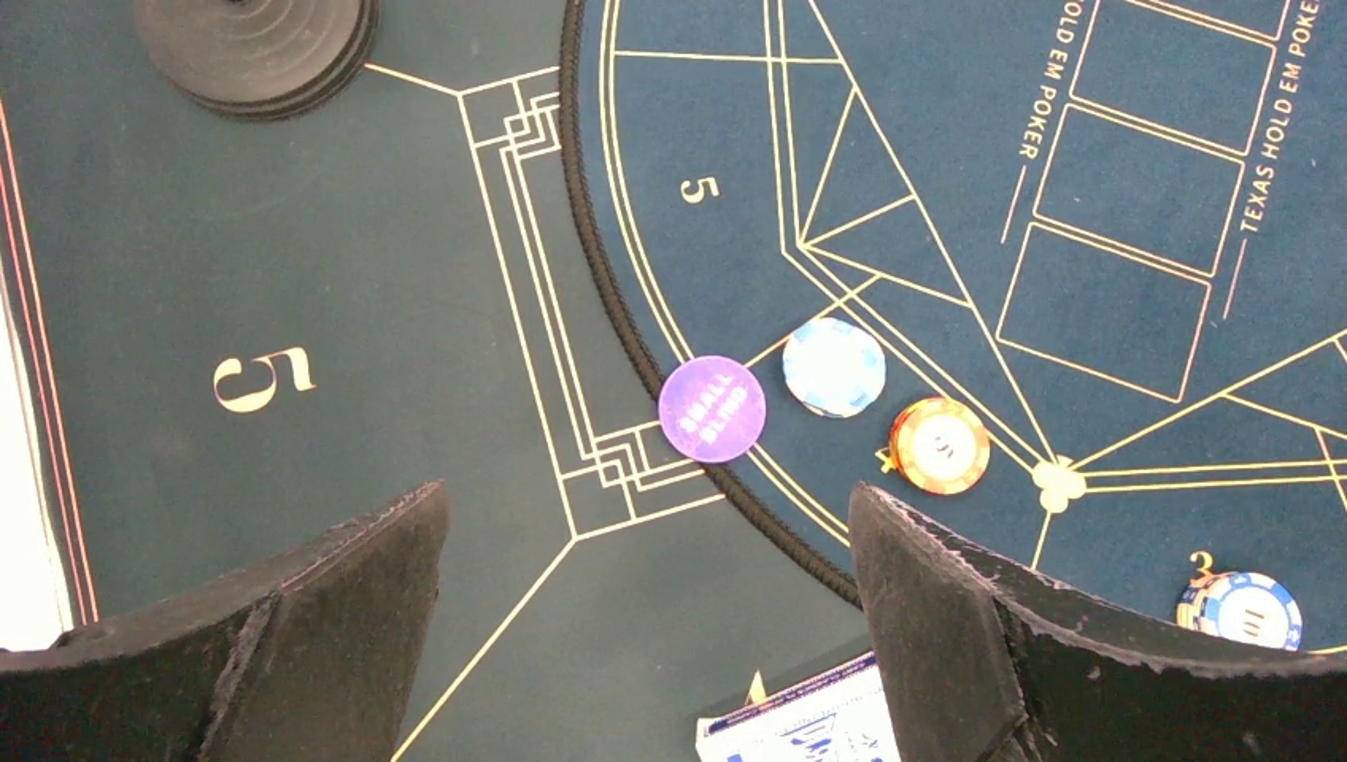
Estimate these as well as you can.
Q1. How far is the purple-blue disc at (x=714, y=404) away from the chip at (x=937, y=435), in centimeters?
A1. 10 cm or so.

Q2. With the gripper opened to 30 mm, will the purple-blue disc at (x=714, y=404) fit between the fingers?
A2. No.

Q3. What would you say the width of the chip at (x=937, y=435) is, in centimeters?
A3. It measures about 4 cm.

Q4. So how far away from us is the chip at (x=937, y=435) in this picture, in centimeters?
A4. It's roughly 29 cm from the lens.

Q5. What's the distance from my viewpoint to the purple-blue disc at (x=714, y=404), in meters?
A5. Depth: 0.30 m.

